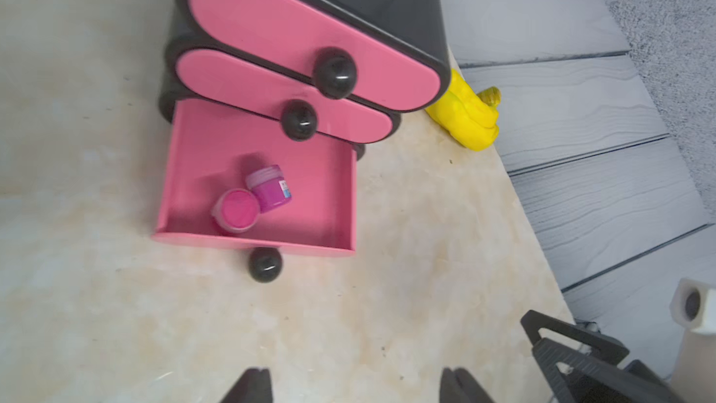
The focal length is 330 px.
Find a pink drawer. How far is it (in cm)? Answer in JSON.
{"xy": [222, 77], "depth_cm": 22.2}
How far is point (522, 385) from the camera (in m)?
0.456
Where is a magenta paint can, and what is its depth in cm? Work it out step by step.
Position in the image: (267, 185)
Edges: (260, 169), (277, 207)
Size in pixels = sqrt((277 - 260)^2 + (207 - 169)^2) = 42 px
True size: about 3.5 cm
Distance from the camera = focal length * true size / size in pixels = 330 * 3.5 / 42 = 27.5 cm
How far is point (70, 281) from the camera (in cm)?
23.0
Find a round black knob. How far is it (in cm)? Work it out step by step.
Position in the image: (336, 71)
Edges: (313, 67), (356, 81)
Size in pixels = sqrt((356 - 313)^2 + (81 - 67)^2) = 45 px
True size: about 2.8 cm
Distance from the camera = focal length * true size / size in pixels = 330 * 2.8 / 45 = 20.5 cm
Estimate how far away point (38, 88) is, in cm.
25.3
